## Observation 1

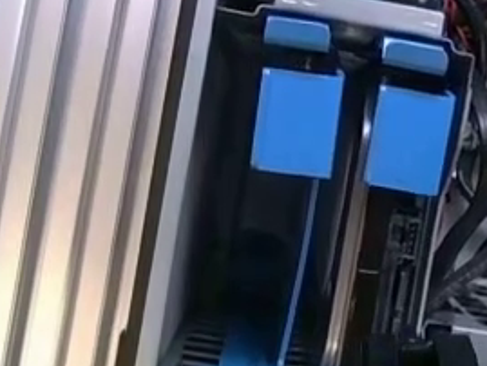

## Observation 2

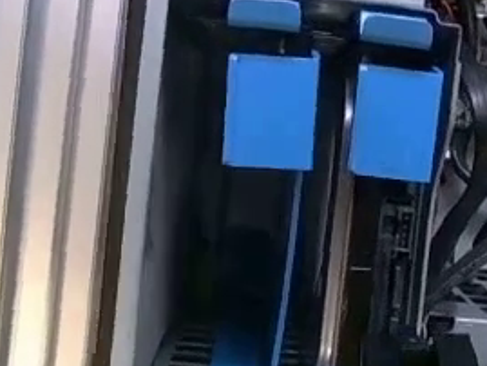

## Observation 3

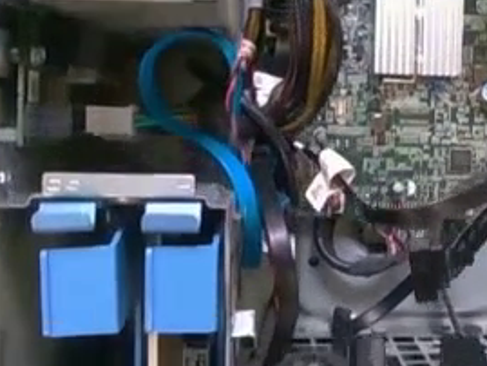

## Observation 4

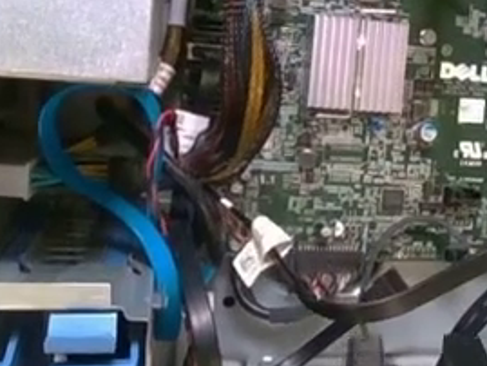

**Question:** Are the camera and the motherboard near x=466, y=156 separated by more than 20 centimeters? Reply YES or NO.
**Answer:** YES

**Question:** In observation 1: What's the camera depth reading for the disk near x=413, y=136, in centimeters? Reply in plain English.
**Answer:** Close to 18.0 centimeters.

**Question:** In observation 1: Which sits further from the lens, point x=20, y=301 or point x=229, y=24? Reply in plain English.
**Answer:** Point x=20, y=301 lies farther out.

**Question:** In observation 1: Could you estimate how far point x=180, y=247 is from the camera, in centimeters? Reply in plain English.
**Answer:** 22.2 centimeters, roughly.

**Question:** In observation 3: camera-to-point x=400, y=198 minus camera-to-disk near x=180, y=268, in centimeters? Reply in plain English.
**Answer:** 13.1 centimeters, approximately.

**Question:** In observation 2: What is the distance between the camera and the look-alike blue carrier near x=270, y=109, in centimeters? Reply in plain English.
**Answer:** The camera is 16.5 centimeters from the look-alike blue carrier near x=270, y=109.

